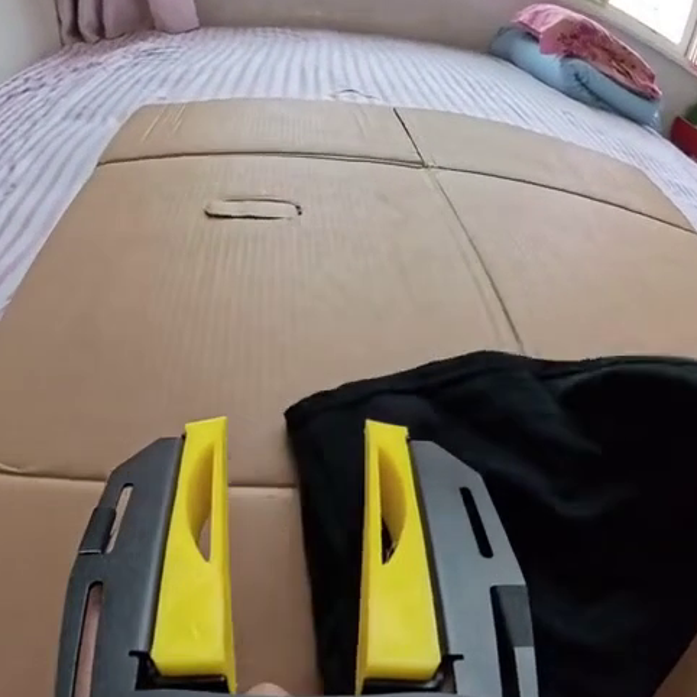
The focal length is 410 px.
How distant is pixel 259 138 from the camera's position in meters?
0.728

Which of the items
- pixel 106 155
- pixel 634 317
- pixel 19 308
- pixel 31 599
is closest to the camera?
pixel 31 599

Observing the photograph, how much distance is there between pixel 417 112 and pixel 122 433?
3.228ft

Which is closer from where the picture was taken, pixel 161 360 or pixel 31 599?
pixel 31 599

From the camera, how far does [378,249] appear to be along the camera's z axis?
534 millimetres

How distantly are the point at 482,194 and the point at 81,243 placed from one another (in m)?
0.651

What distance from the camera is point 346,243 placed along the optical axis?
1.747 feet

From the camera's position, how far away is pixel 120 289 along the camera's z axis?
42.6 cm

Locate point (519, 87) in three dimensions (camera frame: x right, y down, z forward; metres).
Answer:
(0.743, -1.109, 1.487)

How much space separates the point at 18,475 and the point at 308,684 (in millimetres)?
300

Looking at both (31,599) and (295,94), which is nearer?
(31,599)

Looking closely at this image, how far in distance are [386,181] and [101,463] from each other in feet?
1.973

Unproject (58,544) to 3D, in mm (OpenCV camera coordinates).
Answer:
(-223, 146, 235)

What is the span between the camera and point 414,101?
3.509 ft

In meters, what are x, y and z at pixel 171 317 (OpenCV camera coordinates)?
(-0.186, -0.038, 0.407)

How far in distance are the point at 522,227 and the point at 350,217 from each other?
0.294m

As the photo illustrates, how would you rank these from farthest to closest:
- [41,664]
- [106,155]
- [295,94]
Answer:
[295,94], [106,155], [41,664]

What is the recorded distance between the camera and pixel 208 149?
0.681 metres

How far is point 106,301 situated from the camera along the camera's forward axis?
1.349 feet

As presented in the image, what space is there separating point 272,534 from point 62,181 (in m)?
0.745

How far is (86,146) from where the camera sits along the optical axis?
715 millimetres

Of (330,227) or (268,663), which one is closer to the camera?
(268,663)

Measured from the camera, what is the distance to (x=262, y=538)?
0.903 ft
